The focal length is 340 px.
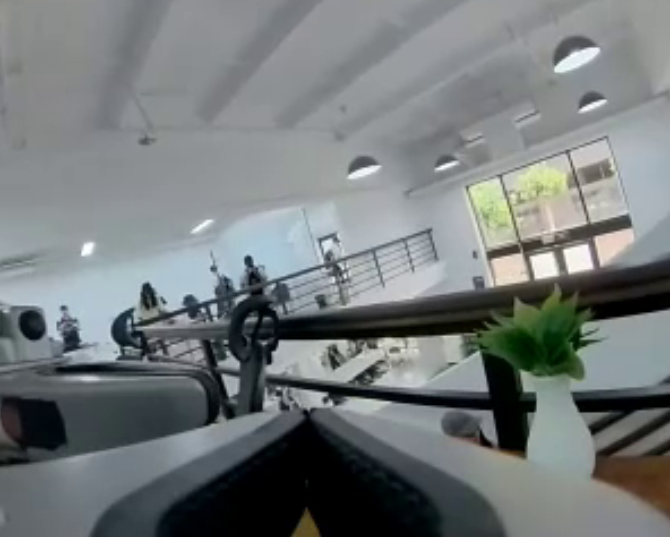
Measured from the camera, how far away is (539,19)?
149.17 inches

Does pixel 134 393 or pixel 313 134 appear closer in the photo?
pixel 134 393

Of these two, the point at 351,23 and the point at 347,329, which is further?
the point at 351,23

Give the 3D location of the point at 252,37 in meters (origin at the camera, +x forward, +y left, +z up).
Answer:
(3.345, 0.912, 2.618)

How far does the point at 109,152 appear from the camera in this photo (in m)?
4.060

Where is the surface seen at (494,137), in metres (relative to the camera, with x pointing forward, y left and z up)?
(5.855, -2.997, 2.414)

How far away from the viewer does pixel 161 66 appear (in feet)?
10.681

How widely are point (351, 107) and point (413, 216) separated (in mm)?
2499

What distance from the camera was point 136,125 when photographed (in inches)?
163.25

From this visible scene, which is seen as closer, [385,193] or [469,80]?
[469,80]

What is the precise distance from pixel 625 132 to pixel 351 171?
5051mm

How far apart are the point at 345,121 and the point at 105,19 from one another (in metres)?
4.274

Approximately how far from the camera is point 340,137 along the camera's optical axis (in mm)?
6019

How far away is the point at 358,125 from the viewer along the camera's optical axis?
231.79 inches

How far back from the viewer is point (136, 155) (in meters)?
4.357

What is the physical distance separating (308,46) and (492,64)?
300.6 cm

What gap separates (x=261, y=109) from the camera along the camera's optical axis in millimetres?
5007

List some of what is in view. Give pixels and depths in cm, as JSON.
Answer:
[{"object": "white vase", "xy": [560, 436], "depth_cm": 43.4}]
